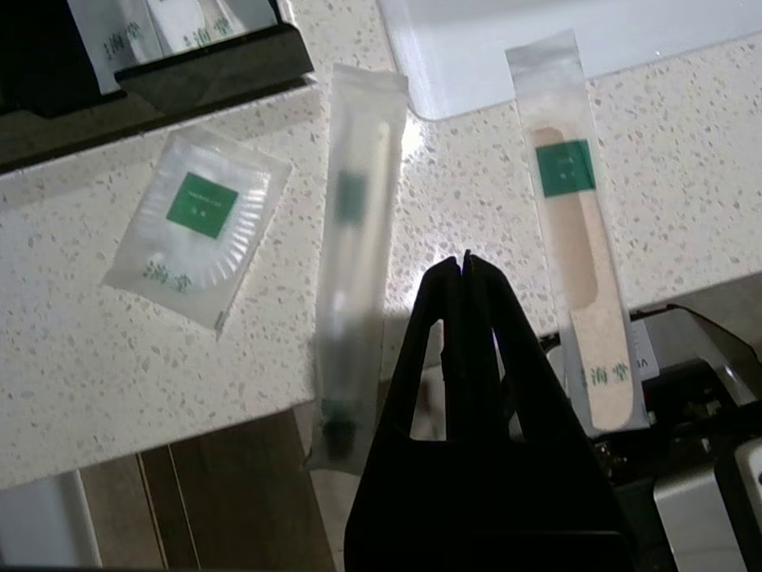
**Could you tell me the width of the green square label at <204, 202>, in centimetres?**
2.9

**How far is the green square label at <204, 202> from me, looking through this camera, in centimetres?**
28.0

